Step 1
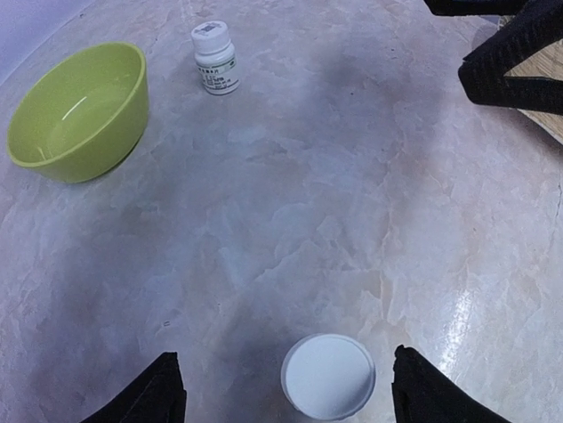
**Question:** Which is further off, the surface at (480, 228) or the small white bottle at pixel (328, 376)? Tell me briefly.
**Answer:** My answer is the surface at (480, 228).

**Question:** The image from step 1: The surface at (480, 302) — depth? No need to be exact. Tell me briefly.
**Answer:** Somewhere near 0.15 m.

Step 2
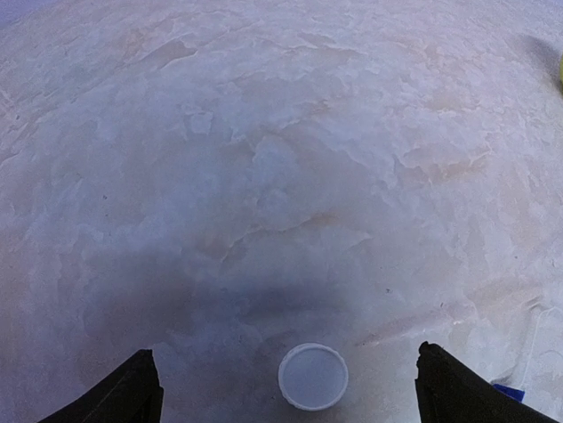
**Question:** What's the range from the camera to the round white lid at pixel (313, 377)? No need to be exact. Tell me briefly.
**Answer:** Approximately 0.12 m.

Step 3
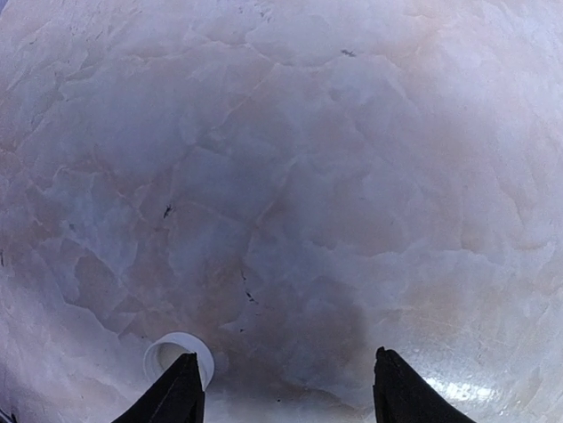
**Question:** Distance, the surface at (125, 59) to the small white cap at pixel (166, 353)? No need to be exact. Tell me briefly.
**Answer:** About 0.13 m, straight-line.

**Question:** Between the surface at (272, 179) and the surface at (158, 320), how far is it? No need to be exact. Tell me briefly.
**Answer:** Approximately 0.07 m.

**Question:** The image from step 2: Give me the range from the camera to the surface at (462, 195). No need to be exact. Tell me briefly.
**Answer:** Around 0.17 m.

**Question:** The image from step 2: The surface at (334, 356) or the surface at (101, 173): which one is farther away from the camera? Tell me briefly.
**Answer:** My answer is the surface at (101, 173).

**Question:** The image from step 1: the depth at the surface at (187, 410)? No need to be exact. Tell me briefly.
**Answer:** Depth: 0.13 m.

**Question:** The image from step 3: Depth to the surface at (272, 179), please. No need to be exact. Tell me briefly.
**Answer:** 0.11 m.

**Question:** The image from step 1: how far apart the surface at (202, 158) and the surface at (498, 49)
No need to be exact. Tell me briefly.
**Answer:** ~0.17 m

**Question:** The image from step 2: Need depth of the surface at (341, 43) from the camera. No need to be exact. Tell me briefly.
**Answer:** The camera is 0.21 m from the surface at (341, 43).

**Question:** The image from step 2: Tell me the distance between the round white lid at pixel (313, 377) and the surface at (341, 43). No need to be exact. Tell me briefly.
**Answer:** Best guess: 0.22 m.

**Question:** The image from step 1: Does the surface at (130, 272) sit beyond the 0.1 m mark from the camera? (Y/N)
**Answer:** Y

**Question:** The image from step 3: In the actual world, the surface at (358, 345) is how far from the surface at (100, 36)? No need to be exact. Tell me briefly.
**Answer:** The distance is about 0.18 m.

